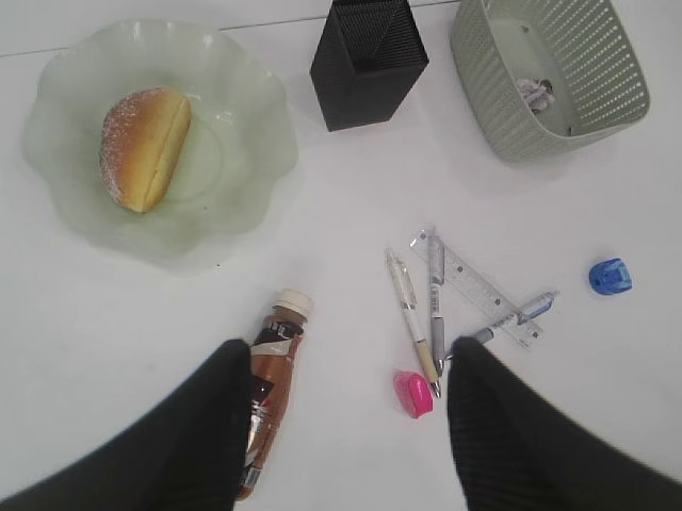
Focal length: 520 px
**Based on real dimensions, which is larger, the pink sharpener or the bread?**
The bread

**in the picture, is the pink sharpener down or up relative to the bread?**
Down

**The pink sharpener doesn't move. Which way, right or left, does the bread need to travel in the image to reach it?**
Right

